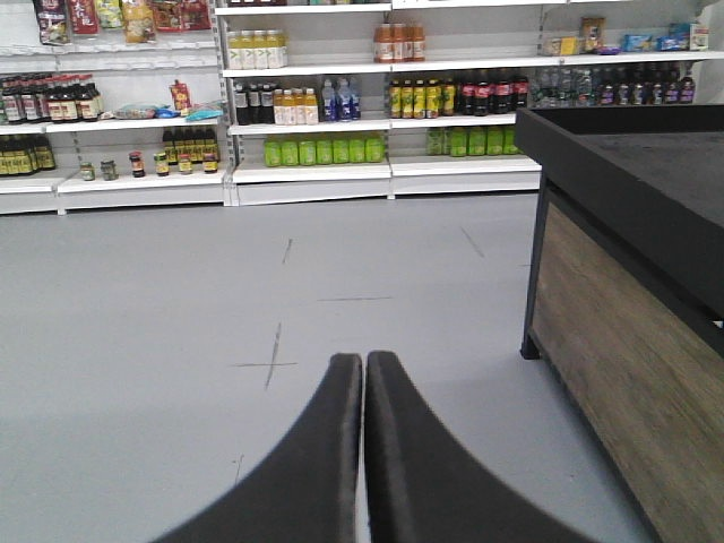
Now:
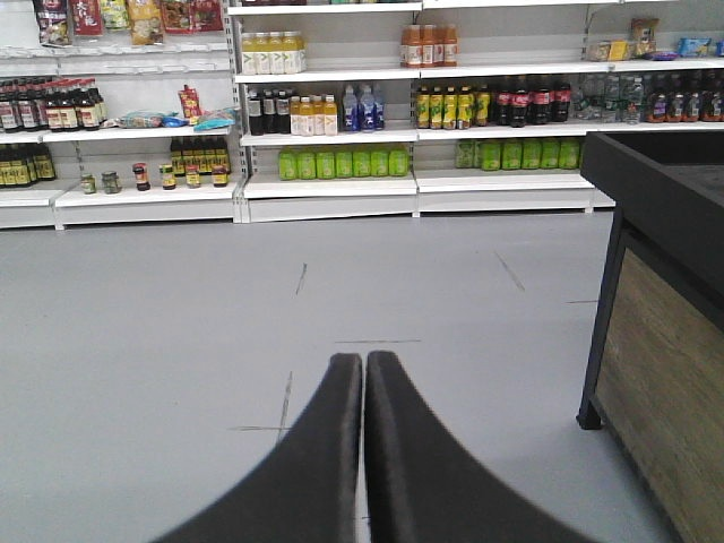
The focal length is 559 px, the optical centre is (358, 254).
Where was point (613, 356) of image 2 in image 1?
[542, 291]
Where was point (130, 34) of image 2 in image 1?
[124, 33]
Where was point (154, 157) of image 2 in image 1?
[148, 147]
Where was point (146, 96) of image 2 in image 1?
[139, 91]
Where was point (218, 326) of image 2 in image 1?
[215, 290]
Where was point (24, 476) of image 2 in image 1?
[56, 404]
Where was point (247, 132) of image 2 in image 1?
[234, 123]
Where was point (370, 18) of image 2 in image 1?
[345, 18]
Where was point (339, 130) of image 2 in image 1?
[320, 120]
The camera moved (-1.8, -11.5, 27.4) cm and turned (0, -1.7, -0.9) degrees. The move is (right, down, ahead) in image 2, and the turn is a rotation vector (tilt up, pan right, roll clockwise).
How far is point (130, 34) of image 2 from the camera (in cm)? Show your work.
Match in image 1: (124, 33)
Lens distortion: small
With the camera's turn undone = (124, 33) rotated by (0, 1.7, 0.9) degrees = (147, 32)
Parallax in x = 147 - 130 = 17 px
Pixels from centre = 147 - 358 = -211 px
Depth = (focal length * move right - pixels from centre * move ahead) / parallax = (559 * (-1.8) - (-211) * 27.4) / 17 = (-1006.2 - (-5781.4)) / 17 = 4775.2 / 17 = 280.9 cm
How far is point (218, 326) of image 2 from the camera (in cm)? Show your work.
Match in image 1: (215, 290)
Lens distortion: small
With the camera's turn undone = (215, 290) rotated by (0, 1.7, 0.9) degrees = (232, 288)
Parallax in y = 288 - 326 = -38 px
Pixels from centre = 288 - 254 = 34 px
Depth = (focal length * move down - pixels from centre * move ahead) / parallax = (559 * (-11.5) - 34 * 27.4) / (-38) = (-6428.5 - 931.6) / (-38) = -7360.1 / (-38) = 193.7 cm
